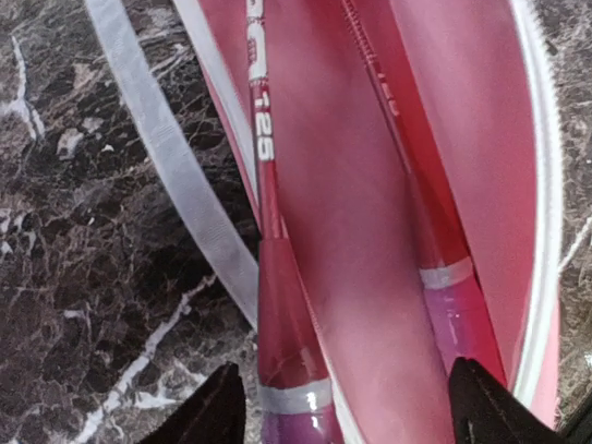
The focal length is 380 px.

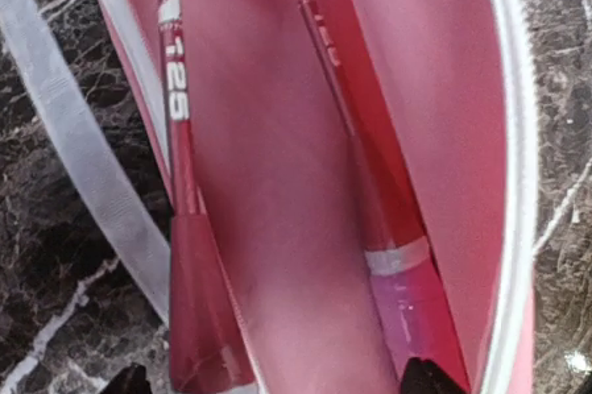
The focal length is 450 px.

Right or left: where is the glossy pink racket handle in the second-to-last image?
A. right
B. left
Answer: A
